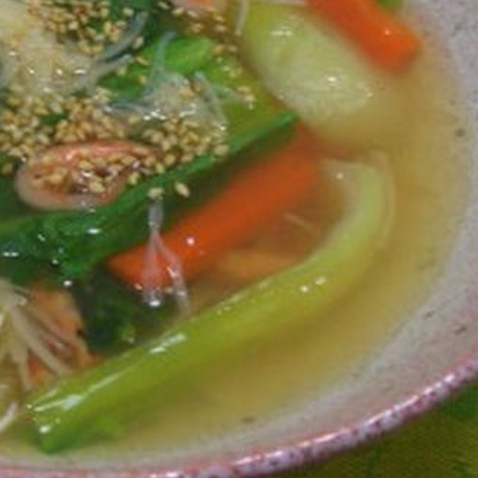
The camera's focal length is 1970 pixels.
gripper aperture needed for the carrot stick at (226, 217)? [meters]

0.012

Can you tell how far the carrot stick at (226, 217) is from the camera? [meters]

0.436

